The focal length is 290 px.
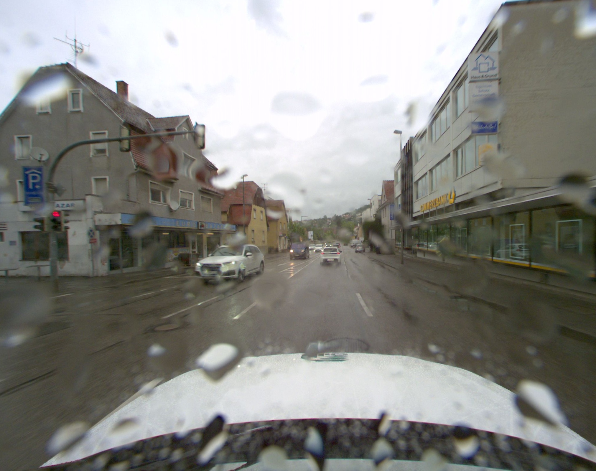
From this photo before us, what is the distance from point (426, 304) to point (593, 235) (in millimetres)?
5780

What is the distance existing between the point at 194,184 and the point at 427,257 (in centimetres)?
2078

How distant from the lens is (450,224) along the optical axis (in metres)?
16.1

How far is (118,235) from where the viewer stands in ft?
56.9

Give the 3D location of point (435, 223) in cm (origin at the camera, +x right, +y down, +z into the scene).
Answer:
(942, -77, 1879)

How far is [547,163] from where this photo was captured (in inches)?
408

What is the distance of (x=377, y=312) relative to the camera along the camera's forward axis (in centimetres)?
649

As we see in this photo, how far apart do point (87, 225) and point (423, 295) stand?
54.7 ft

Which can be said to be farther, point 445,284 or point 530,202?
point 445,284

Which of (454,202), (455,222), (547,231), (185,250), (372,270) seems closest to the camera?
(547,231)

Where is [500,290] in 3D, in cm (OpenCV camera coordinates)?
(640, 172, 846)

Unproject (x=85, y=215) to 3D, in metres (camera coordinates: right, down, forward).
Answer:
(-11.11, -0.98, 16.08)

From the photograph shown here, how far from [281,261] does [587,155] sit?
928 inches

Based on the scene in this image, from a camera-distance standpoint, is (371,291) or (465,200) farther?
(465,200)

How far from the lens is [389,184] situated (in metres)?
46.6

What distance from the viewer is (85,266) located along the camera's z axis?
16112 mm

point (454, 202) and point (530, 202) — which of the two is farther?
point (454, 202)

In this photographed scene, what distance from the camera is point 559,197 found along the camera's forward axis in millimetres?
6983

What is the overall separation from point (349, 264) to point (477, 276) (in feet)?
37.6

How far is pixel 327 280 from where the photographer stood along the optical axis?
13.1m

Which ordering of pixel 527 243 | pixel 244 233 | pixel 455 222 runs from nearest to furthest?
pixel 527 243 < pixel 455 222 < pixel 244 233

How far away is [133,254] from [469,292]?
61.8 feet

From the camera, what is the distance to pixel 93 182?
64.1 ft
